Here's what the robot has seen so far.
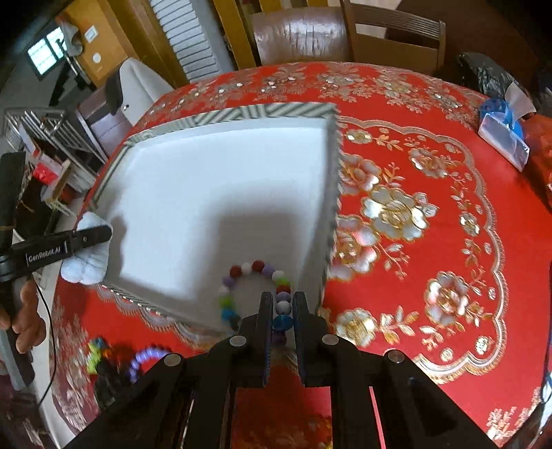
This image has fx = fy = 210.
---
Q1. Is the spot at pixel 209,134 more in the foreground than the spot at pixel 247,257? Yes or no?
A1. no

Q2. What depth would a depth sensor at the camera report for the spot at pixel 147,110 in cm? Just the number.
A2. 56.6

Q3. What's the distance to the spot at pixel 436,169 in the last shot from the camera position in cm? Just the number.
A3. 17.2

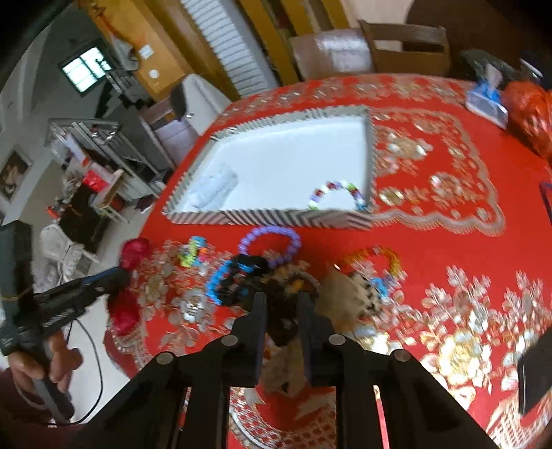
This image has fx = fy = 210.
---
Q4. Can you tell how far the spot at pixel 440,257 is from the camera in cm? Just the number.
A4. 16.9

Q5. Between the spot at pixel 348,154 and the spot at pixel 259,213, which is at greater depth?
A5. spot at pixel 348,154

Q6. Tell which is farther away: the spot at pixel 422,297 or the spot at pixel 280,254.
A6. spot at pixel 280,254

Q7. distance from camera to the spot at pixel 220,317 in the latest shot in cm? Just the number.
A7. 23.0

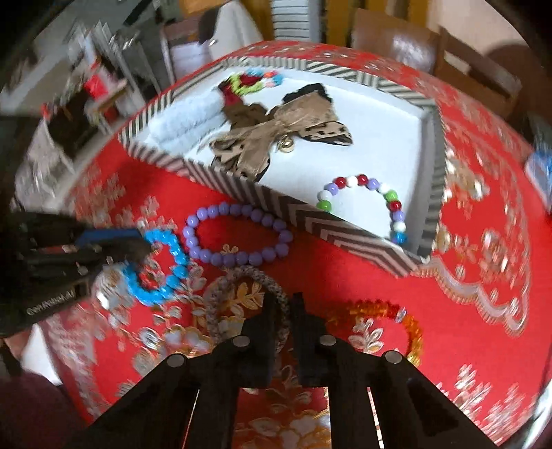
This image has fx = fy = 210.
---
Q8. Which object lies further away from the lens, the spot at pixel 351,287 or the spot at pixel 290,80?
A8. spot at pixel 290,80

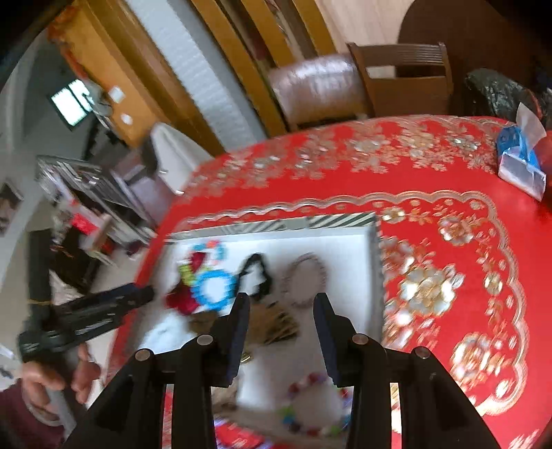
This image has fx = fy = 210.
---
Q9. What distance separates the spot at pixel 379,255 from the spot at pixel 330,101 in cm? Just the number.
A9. 76.6

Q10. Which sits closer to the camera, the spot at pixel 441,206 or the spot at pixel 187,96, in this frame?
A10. spot at pixel 441,206

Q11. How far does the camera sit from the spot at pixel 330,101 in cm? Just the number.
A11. 67.6

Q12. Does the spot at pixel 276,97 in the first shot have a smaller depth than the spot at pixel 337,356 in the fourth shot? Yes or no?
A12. no

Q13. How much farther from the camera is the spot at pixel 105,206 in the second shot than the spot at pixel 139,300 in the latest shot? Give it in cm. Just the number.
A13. 170.3

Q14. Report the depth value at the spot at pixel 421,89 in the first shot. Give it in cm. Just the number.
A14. 24.1

